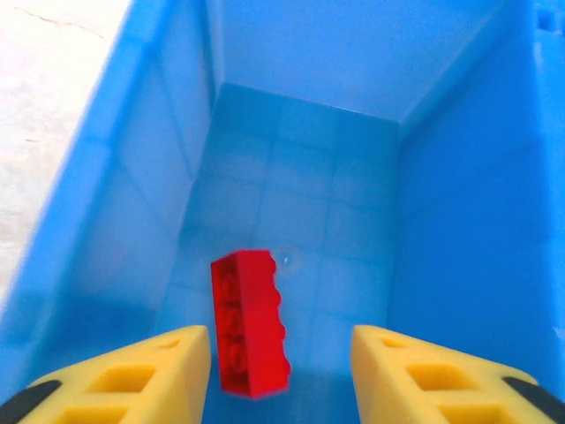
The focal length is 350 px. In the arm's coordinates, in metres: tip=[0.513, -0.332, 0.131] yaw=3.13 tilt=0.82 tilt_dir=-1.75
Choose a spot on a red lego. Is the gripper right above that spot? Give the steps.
Red lego: at (250, 322)
Going straight down, the gripper lands at: (257, 343)
Error right in the picture ≈ -0.003 m
Error up in the picture ≈ 0.008 m
Picture right, in the arm's axes = (cos(yaw), sin(yaw)) = (cos(3.13), sin(3.13)) = (-1.000, 0.012)
Picture up, in the arm's axes = (-sin(yaw), cos(yaw)) = (-0.012, -1.000)
Move = error right × picture right + error up × picture up = -0.003 × (-1.000, 0.012) + 0.008 × (-0.012, -1.000) = (0.003, -0.008) m
Target = tip + move = (0.513, -0.332) + (0.003, -0.008) = (0.516, -0.340) m
Distance to move = √(0.003² + (-0.008)²) = 0.009 m
Lined up (within 0.02 m)? 0.009 < 0.02, so yes
